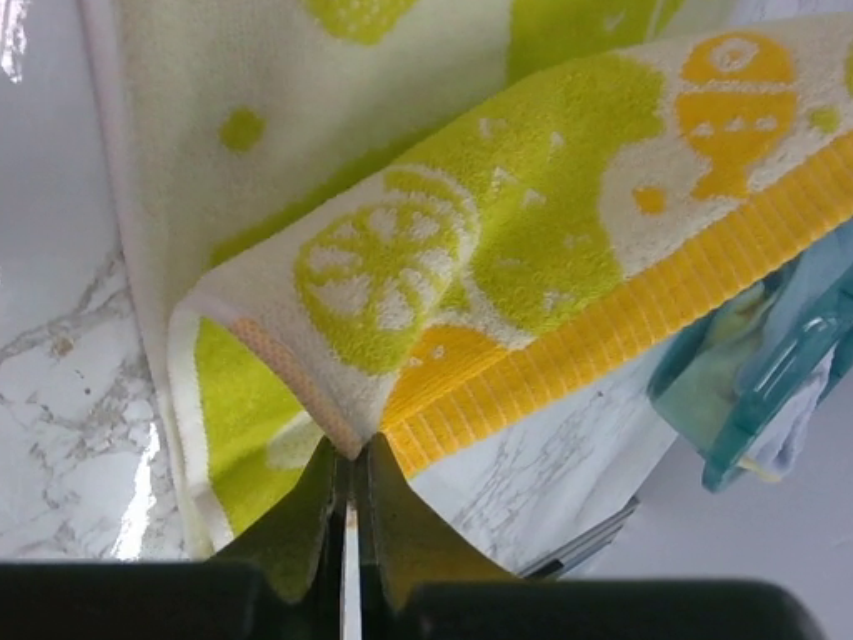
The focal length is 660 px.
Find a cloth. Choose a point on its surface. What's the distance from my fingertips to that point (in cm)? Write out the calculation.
Where the fingertips would meet: pixel (352, 443), depth: about 14.9 cm
Cloth: pixel (428, 265), depth: about 14.9 cm
Ahead = object depth - fingertip depth = 14.9 - 14.9 = 0.0 cm
Right of the fingertips: about 1.7 cm
Down from the fingertips: about -4.0 cm
Distance = sqrt(ahead^2 + right^2 + down^2) = sqrt(0.0^2 + 1.7^2 + (-4.0)^2) = 4.3 cm
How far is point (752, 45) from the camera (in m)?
0.173
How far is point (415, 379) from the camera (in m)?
0.164
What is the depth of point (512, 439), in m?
0.378
